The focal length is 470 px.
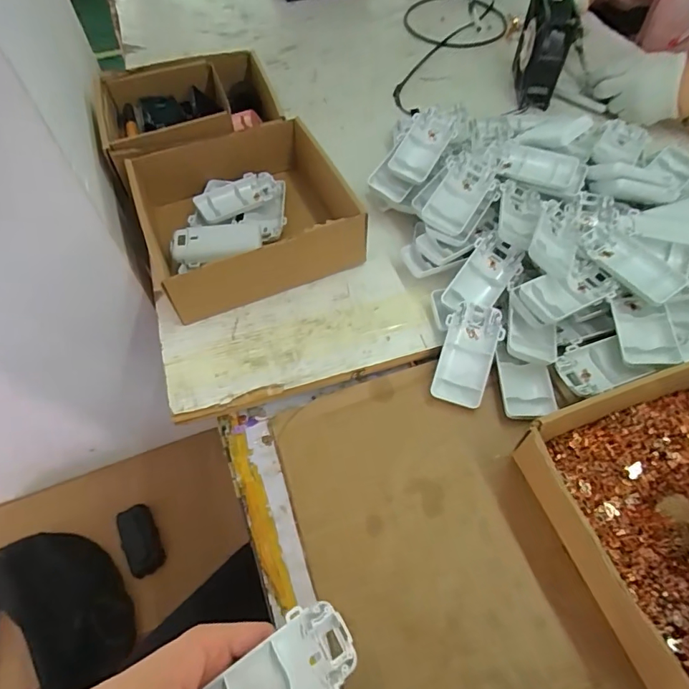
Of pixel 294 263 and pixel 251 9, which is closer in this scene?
pixel 294 263

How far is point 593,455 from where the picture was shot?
1.244 ft

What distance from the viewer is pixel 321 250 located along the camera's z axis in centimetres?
46.6

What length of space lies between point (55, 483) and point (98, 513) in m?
0.088

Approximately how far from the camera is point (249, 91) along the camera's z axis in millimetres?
675

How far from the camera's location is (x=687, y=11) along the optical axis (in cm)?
72.5

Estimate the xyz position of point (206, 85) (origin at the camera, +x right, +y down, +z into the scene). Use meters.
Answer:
(-0.184, -0.346, 0.625)

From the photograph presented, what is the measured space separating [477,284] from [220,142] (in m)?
0.330

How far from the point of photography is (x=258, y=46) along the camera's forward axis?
78.5cm

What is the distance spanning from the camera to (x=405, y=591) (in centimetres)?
35.6

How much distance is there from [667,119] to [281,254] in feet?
1.770

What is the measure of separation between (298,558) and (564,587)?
20.2 cm

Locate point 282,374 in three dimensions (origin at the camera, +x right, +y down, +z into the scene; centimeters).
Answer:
(-5.8, 2.9, 43.9)

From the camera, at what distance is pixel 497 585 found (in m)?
0.353

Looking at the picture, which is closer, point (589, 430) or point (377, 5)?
point (589, 430)

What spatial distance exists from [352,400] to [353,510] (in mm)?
101

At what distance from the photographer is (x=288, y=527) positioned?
1.273ft

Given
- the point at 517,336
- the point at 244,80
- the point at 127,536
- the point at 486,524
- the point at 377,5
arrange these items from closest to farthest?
the point at 486,524
the point at 517,336
the point at 244,80
the point at 127,536
the point at 377,5

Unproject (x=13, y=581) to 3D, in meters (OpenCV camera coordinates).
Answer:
(-0.495, 0.355, 0.701)

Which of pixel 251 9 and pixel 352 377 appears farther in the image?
pixel 251 9

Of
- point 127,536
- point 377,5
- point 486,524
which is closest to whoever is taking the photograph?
point 486,524

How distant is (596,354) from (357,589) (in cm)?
28.9

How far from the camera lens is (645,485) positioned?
375 millimetres
